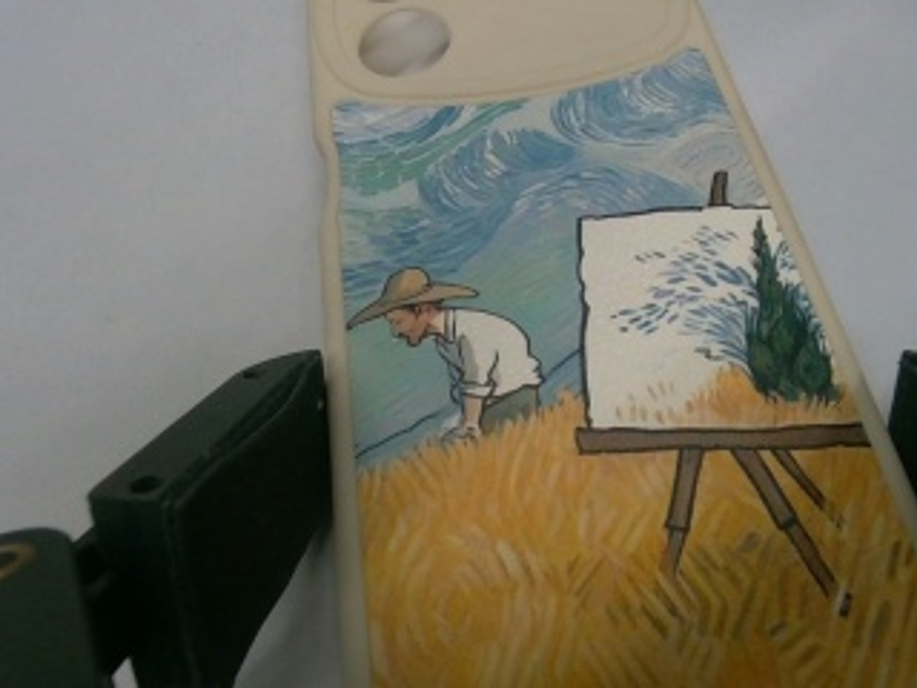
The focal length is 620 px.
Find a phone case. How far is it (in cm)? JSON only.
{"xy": [629, 520], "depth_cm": 7.5}
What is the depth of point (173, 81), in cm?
13.6
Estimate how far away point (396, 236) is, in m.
0.10
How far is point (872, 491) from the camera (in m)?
0.08
